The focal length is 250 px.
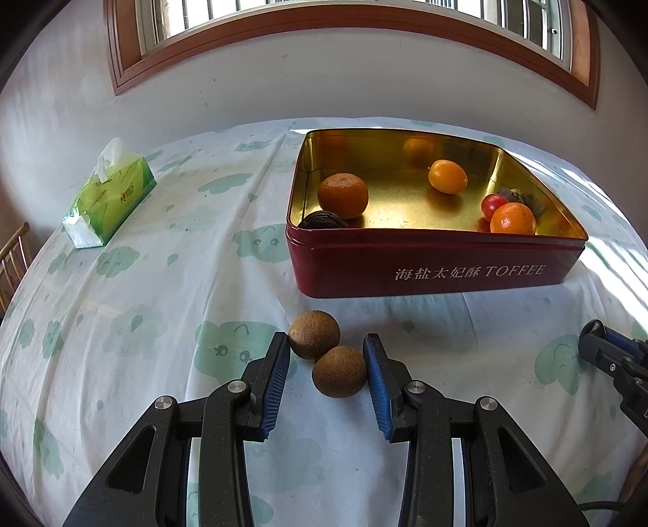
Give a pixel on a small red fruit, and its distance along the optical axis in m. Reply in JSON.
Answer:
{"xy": [493, 204], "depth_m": 0.176}

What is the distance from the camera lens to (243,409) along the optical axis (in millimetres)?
68

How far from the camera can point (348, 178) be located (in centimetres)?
18.6

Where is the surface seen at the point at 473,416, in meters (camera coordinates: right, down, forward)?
(0.049, 0.047, 0.062)

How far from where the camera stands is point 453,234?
113mm

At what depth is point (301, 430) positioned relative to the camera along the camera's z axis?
101 mm

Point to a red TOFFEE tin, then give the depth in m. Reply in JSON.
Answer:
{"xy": [437, 275], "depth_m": 0.135}

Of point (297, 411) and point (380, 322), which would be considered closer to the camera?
point (297, 411)

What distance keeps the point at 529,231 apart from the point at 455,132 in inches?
13.71

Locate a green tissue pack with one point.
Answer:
(109, 198)

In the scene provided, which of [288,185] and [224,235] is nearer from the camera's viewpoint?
[224,235]

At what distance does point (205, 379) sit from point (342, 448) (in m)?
0.081

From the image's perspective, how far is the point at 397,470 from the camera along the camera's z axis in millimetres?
84

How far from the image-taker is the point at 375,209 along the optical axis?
0.691 ft

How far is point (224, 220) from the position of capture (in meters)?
0.212

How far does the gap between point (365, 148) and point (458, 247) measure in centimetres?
17.7

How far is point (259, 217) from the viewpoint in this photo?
212 millimetres

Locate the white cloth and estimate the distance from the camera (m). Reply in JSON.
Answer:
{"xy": [162, 284], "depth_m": 0.166}

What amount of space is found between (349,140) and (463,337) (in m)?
0.216

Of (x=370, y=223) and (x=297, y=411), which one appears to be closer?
(x=297, y=411)

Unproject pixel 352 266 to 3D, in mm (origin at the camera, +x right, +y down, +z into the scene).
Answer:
(15, -4, 130)
